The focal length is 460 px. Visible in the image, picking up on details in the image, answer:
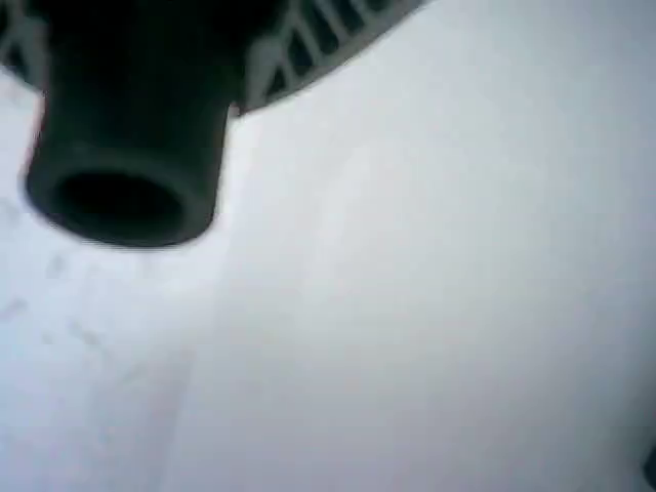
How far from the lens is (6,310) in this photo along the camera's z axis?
0.187 m

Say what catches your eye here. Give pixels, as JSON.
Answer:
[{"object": "gripped sleeve", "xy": [128, 134]}, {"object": "white sheet", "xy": [431, 309]}]
